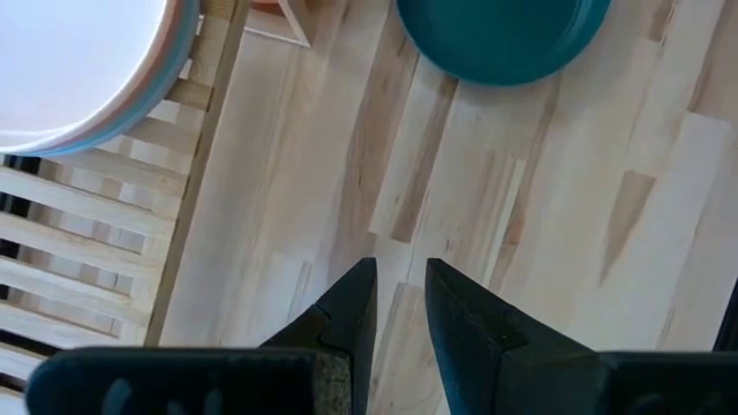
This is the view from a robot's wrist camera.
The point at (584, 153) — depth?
About 369 millimeters
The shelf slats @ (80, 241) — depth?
About 226 millimeters
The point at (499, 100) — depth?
About 372 millimeters
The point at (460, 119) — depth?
About 375 millimeters
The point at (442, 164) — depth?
About 378 millimeters
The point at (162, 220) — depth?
About 222 millimeters
